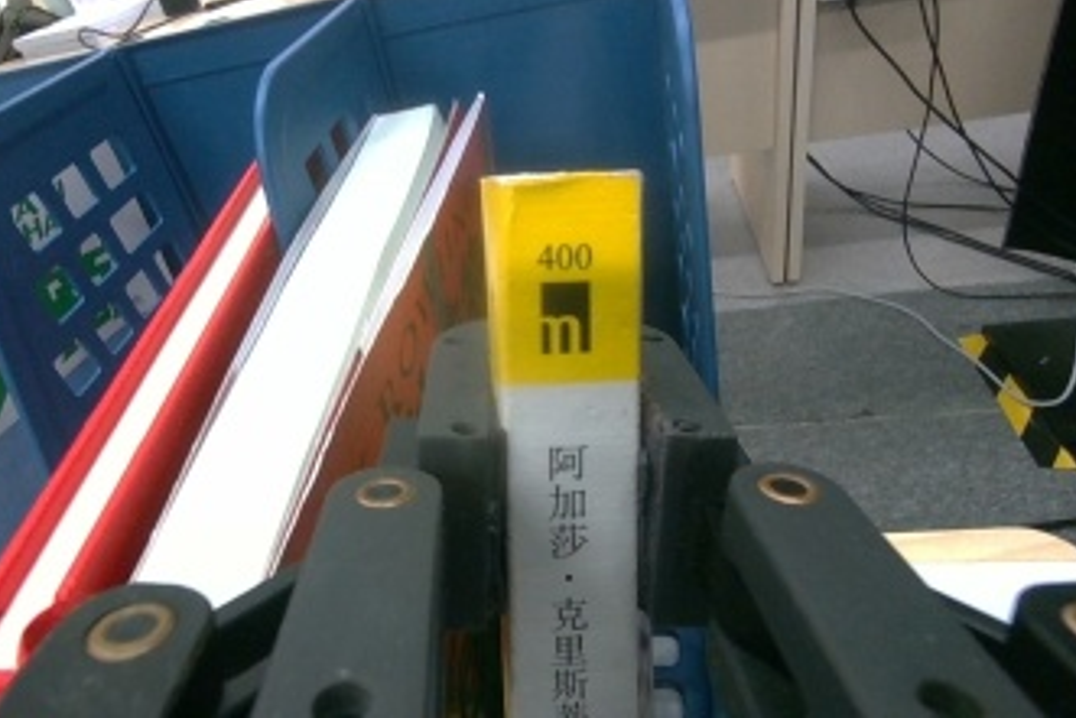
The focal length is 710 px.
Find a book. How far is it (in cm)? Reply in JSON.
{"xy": [564, 219], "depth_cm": 7.4}
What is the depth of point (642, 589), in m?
0.083
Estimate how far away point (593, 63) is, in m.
0.204
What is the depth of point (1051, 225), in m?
1.186
